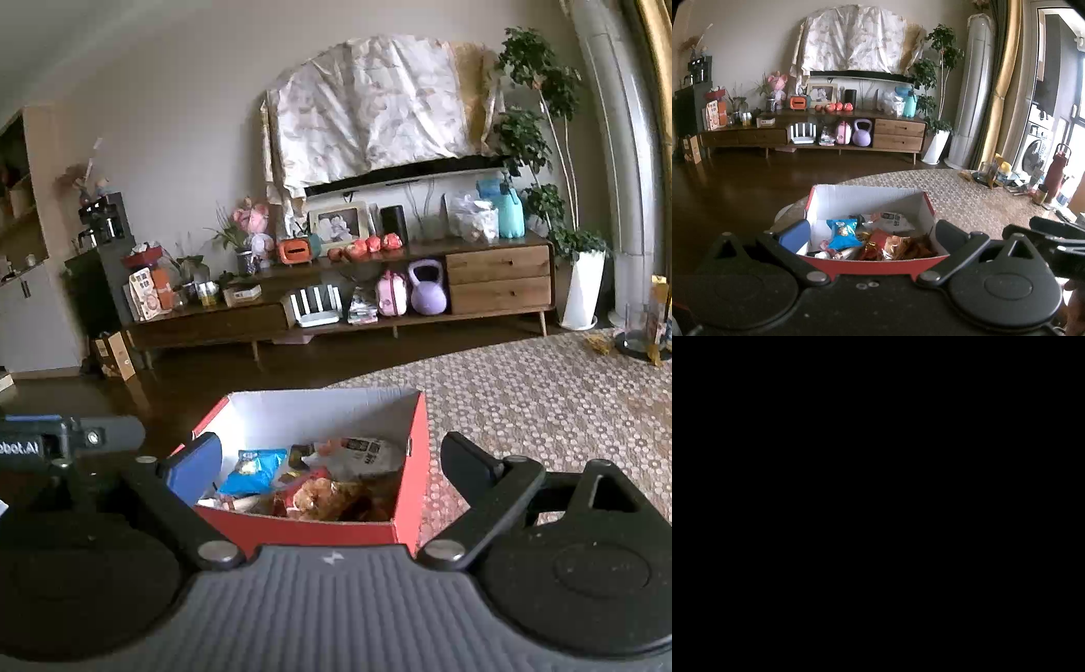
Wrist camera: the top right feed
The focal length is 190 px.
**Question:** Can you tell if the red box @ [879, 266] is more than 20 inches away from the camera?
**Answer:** no

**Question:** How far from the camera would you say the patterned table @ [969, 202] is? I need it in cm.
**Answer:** It's 64.2 centimeters away.

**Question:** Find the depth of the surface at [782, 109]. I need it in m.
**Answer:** Maybe 1.711 meters.

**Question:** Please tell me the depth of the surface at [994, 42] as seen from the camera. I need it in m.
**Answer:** Maybe 1.308 meters.

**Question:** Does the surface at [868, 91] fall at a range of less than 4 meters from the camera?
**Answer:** yes

